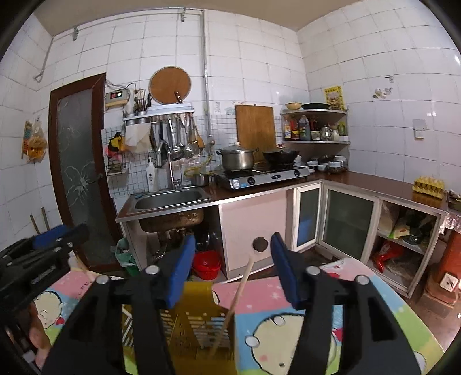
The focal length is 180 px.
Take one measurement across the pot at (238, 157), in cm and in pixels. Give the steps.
True size ≈ 21.2 cm
Opposite edges: (235, 142), (237, 170)
Size in pixels = √((237 - 235)² + (170 - 142)²) = 28 px
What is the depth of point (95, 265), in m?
1.289
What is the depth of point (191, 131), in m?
1.407
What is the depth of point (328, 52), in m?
1.375
